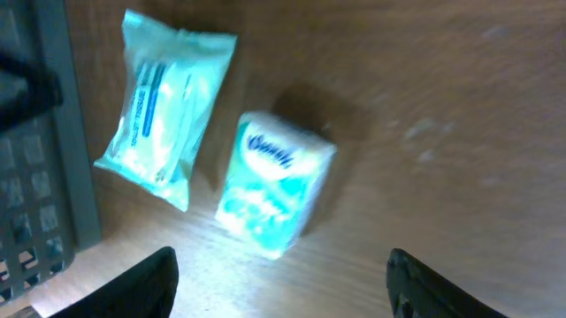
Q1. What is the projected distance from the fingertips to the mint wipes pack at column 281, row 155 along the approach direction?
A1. Roughly 6.3 centimeters.

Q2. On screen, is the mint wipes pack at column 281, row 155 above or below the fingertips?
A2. Above.

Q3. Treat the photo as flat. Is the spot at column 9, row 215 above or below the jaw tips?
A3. Above.

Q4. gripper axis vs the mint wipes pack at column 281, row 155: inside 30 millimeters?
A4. yes

